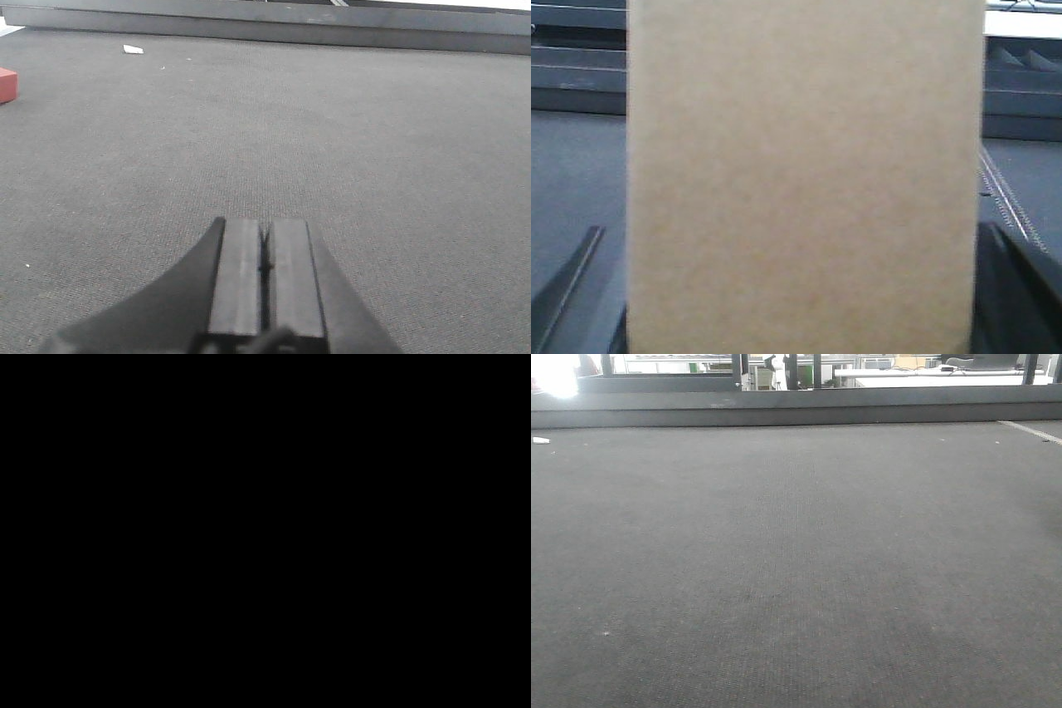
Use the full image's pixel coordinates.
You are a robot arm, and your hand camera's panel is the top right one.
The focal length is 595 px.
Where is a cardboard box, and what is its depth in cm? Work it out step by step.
Pixel: (802, 98)
Edges: (627, 120), (979, 120)
Size in pixels = 979 − 627 = 352 px
Real size ≈ 5.1 cm
Distance from the camera = focal length × real size ÷ size in pixels = 595 × 5.1 ÷ 352 = 8.6 cm
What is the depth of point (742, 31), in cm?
8.5
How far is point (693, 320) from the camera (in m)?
0.09
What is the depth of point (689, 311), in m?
0.09
